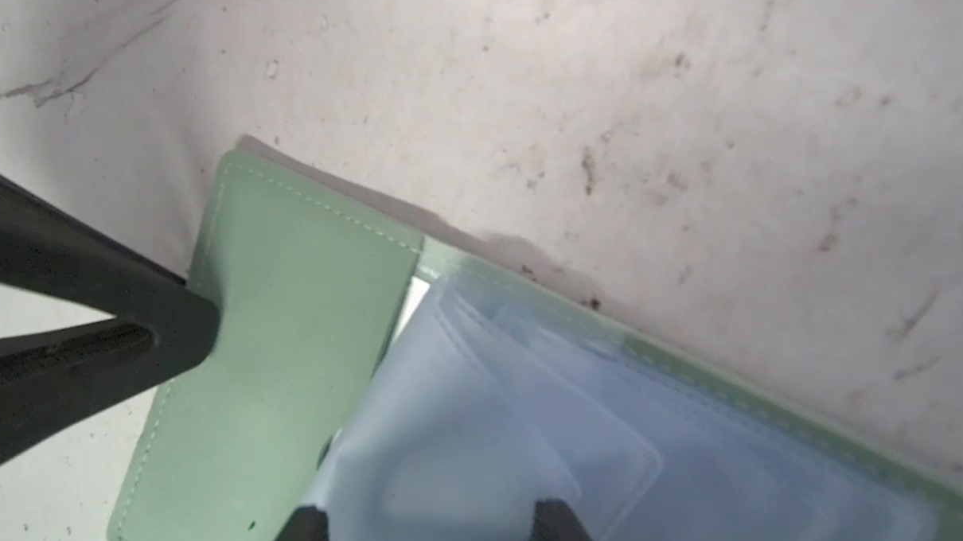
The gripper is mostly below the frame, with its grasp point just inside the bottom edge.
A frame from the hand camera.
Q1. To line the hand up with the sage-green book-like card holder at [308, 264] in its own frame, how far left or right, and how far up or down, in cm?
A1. Move 2.8 centimetres left and 2.5 centimetres up.

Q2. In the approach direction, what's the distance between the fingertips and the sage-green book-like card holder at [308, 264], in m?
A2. 0.046 metres or so.

